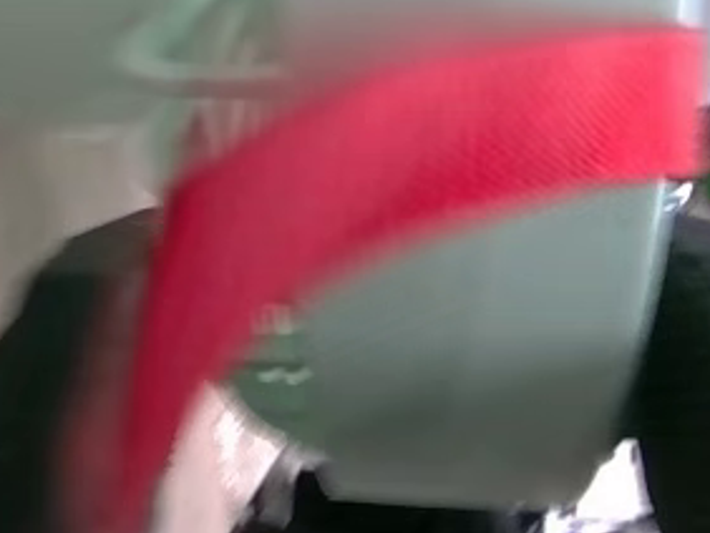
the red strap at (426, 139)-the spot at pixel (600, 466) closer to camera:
The red strap at (426, 139).
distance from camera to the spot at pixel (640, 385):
8.0 centimetres.
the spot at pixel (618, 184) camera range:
6.7 centimetres.
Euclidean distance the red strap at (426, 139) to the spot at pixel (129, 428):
2.9 centimetres.
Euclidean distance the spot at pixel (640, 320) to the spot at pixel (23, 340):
4.8 centimetres.
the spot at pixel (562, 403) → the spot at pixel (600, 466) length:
1.0 centimetres.
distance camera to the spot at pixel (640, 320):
7.4 centimetres.
